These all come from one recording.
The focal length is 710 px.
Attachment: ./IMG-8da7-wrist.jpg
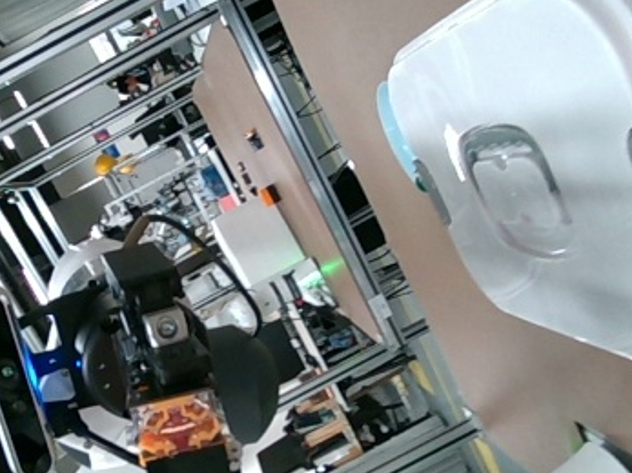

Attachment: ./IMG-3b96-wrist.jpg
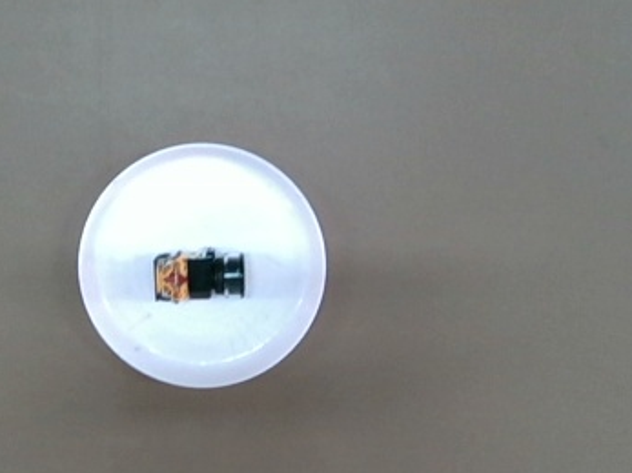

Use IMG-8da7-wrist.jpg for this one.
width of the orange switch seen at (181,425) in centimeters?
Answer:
Around 2.6 centimeters, I'd say.
